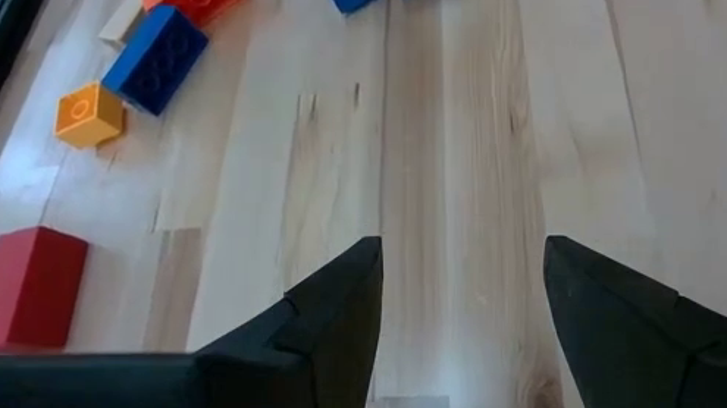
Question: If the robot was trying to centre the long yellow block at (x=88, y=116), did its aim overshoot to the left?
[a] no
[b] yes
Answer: [a] no

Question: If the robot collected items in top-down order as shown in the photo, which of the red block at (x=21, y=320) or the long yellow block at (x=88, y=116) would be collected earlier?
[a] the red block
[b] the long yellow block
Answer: [b] the long yellow block

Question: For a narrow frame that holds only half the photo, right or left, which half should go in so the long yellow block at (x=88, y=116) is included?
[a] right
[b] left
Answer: [b] left

